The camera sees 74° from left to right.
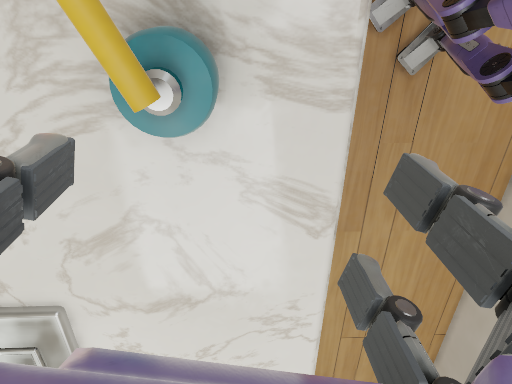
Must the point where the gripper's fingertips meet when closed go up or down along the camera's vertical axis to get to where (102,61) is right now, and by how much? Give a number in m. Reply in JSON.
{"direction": "up", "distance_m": 0.091}

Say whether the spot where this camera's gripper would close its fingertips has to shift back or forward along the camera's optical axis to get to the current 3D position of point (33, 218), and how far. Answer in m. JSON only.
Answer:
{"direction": "back", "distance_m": 0.034}

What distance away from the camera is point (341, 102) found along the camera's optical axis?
1.219 feet

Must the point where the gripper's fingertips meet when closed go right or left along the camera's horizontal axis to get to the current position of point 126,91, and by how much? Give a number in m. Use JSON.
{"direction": "left", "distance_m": 0.083}

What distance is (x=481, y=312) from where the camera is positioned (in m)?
1.703

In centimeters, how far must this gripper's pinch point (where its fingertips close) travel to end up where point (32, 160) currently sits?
7.3

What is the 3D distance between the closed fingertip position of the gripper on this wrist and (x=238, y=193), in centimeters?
27.3

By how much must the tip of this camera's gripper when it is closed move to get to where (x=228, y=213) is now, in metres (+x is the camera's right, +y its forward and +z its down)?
(-0.025, 0.287, 0.026)

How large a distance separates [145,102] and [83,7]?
0.223 ft

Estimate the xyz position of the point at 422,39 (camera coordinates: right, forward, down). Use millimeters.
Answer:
(588, 1193, -538)

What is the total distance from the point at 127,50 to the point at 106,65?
0.059ft

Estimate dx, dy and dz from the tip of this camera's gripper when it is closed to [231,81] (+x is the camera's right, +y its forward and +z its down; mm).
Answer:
(-15, 209, -117)

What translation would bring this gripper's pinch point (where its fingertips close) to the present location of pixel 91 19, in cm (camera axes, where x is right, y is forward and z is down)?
(-9.7, 7.4, -11.4)

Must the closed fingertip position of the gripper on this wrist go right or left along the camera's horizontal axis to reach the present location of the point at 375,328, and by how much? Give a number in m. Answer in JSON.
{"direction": "right", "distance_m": 0.058}

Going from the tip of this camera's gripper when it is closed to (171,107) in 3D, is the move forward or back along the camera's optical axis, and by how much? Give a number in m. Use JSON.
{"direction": "forward", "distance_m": 0.149}

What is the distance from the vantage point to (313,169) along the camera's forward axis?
0.409 meters

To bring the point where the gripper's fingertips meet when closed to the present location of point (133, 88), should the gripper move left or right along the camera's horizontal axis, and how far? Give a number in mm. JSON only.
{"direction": "left", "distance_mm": 77}

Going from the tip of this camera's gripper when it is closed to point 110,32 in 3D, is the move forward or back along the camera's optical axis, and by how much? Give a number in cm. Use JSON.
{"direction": "forward", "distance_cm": 8.1}

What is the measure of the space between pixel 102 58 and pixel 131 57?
0.062ft

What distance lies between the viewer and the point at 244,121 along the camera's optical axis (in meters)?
0.377
